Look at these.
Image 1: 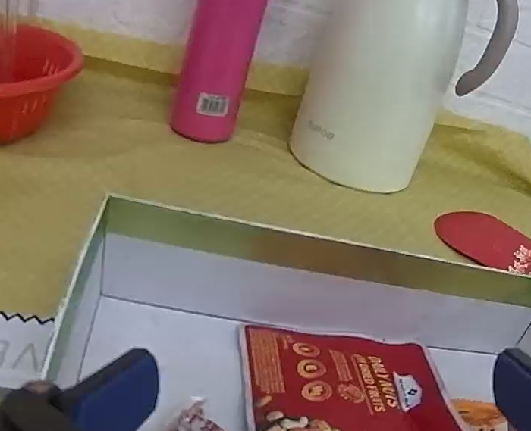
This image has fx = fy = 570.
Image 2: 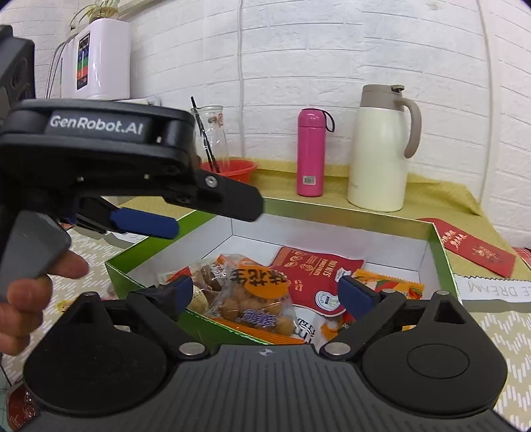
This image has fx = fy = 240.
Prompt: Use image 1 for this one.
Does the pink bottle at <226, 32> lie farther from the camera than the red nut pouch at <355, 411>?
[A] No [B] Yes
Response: B

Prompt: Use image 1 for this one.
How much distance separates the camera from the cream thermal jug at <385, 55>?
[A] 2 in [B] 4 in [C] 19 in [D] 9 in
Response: C

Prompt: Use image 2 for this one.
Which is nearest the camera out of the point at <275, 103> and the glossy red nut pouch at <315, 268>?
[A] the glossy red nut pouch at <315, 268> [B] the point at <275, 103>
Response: A

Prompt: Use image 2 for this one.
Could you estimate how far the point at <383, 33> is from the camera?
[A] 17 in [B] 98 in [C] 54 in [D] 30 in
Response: A

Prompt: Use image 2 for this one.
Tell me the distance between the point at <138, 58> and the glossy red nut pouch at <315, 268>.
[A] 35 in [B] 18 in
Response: A

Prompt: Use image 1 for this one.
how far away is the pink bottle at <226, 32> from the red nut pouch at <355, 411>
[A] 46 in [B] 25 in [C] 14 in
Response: C

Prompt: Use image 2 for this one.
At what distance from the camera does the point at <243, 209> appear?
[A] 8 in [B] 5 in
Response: B

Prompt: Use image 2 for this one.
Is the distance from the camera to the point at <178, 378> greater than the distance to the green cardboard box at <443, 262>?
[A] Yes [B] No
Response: B

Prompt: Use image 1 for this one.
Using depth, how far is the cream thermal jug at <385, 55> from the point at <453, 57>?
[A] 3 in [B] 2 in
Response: A

